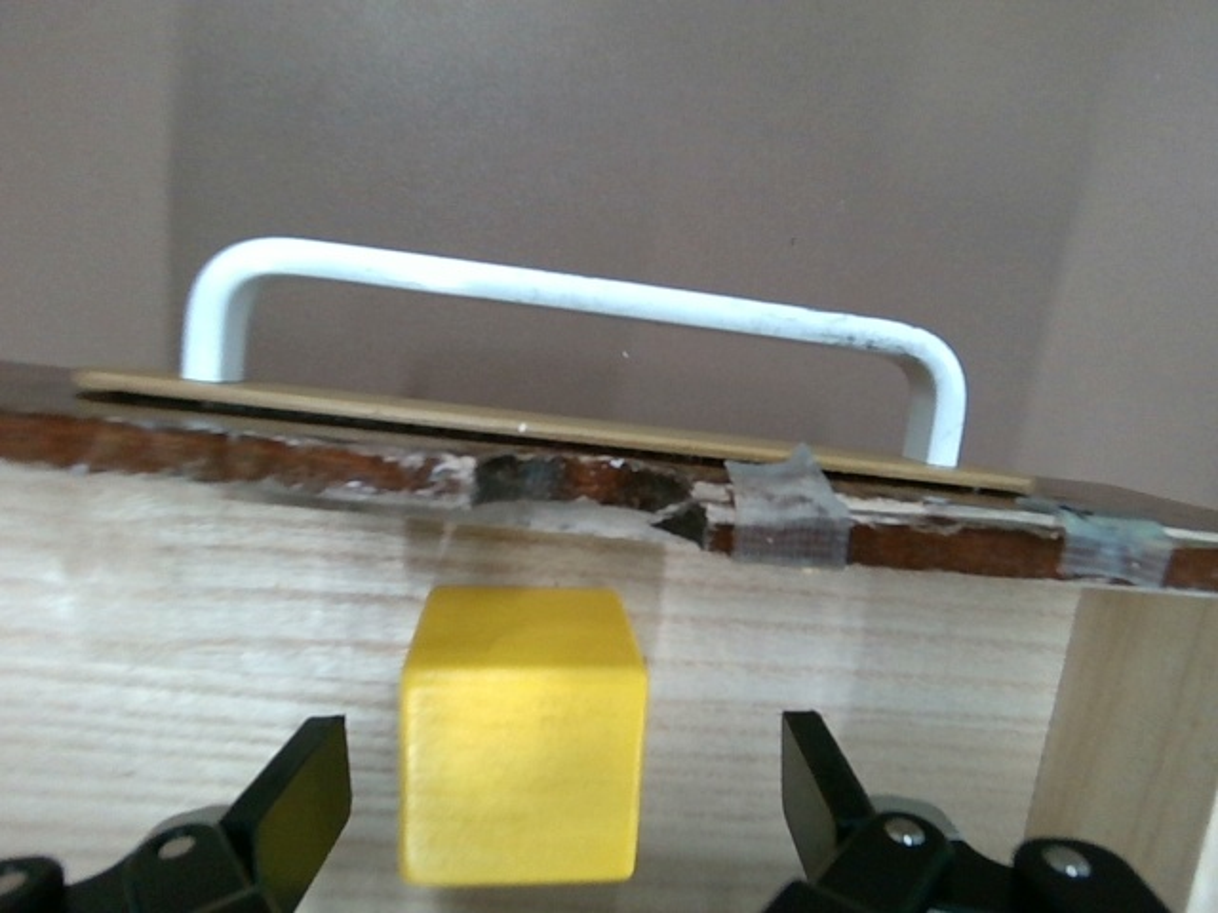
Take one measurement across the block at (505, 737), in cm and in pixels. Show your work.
Actual size ≈ 4.6 cm
Opposite edges: (398, 737), (644, 737)
Apparent size = 644 − 398 = 246 px
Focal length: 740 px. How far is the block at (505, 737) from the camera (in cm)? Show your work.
Distance from the camera = focal length × actual size / apparent size = 740 × 4.6 / 246 = 13.8 cm
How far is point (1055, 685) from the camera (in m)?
0.212
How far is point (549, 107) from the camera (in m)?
0.272
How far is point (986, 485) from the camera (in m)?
0.155
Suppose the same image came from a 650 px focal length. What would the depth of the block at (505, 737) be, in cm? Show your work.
Distance from the camera = focal length × actual size / apparent size = 650 × 4.6 / 246 = 12.2 cm
